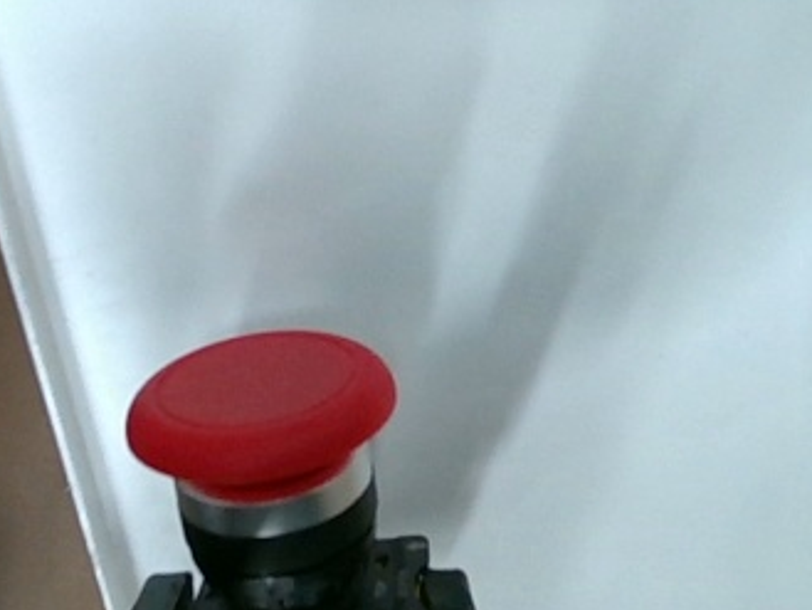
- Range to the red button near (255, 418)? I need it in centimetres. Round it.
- 14 centimetres from the camera.
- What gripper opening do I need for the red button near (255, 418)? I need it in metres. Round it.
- It measures about 0.04 metres.
